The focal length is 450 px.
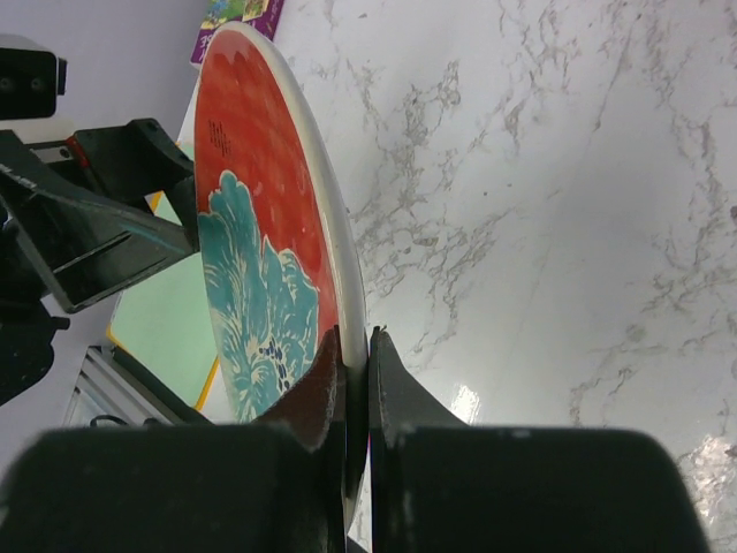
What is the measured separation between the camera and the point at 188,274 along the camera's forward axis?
2.048 ft

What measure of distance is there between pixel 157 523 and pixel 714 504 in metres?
0.389

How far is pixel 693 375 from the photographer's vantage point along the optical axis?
0.314 metres

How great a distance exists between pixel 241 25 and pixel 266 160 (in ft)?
0.172

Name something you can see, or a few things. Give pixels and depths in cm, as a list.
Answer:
- plate (253,230): 23.0 cm

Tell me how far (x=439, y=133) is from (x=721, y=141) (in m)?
0.230

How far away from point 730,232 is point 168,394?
64.9 centimetres

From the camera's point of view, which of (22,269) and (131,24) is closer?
(22,269)

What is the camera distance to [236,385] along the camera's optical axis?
10.69 inches

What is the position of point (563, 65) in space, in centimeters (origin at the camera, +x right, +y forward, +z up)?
(17.5, 39.5, 18.8)

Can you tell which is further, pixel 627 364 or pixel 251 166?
pixel 627 364

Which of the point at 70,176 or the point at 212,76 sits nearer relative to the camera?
the point at 212,76

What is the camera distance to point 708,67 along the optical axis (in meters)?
0.336

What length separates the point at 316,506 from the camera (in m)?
0.055

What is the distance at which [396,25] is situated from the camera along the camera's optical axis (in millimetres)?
501

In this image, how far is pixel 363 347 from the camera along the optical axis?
118 millimetres

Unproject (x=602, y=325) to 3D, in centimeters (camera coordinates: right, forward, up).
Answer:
(18.4, 34.9, -3.7)

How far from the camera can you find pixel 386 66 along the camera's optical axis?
50.0 centimetres
